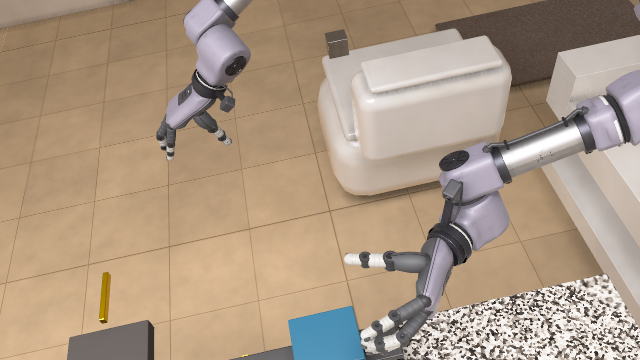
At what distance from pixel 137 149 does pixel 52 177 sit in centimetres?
38.8

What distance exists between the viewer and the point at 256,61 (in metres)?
2.87

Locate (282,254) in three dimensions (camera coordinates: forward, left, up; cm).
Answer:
(211.2, 14.1, -27.9)

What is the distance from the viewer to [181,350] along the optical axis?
1.92 metres

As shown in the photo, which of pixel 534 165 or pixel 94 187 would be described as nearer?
pixel 534 165

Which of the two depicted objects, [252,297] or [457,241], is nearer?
[457,241]

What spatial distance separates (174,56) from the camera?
2.98m

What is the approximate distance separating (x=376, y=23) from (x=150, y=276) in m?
1.72

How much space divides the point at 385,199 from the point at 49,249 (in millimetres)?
1357

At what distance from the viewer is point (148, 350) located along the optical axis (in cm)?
87.9

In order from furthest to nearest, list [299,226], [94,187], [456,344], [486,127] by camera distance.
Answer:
[94,187] > [299,226] > [486,127] > [456,344]

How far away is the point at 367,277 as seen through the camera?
200.8cm

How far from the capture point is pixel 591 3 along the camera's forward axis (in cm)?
280.7

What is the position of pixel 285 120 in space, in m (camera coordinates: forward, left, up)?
(2.568, 0.157, 0.271)

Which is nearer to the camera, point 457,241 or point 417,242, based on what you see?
point 457,241

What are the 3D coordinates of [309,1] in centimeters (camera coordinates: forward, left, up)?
(315.2, 5.9, 99.9)

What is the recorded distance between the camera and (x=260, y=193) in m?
2.31

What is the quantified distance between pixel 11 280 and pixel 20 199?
0.42m

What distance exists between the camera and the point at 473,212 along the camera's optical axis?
30.63 inches

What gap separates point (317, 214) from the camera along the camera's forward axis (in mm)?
2210

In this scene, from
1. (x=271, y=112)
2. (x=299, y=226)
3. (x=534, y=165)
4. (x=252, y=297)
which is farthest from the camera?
(x=271, y=112)

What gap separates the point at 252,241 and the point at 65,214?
0.84 meters

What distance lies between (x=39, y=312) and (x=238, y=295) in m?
0.75
